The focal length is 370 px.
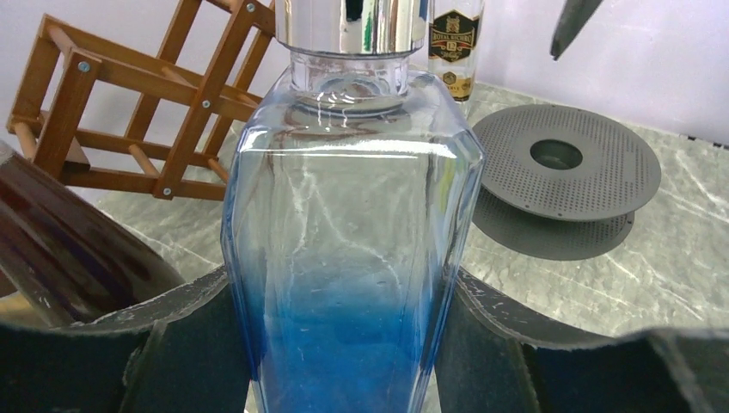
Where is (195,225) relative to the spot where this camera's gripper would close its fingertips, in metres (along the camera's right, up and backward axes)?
(-0.211, -0.005, -0.329)

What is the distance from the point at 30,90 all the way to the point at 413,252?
1.557 ft

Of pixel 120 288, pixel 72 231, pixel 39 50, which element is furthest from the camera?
pixel 39 50

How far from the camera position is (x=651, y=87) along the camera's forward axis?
544 mm

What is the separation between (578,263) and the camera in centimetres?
38.8

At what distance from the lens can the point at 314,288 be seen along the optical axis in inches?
3.53

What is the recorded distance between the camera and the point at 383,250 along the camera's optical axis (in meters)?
0.086

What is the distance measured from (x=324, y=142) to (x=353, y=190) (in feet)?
0.038

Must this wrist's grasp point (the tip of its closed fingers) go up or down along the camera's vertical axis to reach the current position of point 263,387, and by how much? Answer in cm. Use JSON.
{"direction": "down", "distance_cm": 3.7}

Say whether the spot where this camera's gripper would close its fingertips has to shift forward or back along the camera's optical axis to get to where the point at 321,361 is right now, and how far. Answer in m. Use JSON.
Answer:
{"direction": "back", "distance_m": 0.049}

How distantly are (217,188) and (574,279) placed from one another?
414mm

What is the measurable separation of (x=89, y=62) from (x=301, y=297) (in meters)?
0.324

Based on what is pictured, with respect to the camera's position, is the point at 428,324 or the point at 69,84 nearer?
the point at 428,324

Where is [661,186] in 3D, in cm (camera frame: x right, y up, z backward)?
(36.6, 2.8, -45.1)

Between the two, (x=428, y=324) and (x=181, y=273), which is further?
(x=181, y=273)

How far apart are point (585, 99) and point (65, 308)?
2.333ft

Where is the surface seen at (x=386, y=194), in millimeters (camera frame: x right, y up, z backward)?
(5, 3, -79)

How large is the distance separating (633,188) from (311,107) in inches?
15.59

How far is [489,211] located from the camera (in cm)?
44.2

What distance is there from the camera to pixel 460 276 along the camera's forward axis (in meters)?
0.105

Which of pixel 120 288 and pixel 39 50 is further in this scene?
pixel 39 50

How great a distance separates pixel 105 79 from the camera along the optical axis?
0.317m

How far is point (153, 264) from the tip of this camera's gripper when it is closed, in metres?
0.160

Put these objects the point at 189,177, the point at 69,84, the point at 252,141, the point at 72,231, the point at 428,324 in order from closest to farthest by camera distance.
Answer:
1. the point at 252,141
2. the point at 428,324
3. the point at 72,231
4. the point at 69,84
5. the point at 189,177

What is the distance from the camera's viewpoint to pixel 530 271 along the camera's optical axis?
38.7 centimetres

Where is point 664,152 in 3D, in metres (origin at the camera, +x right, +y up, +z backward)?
(0.404, 0.075, -0.492)

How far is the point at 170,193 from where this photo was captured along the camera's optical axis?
0.404 metres
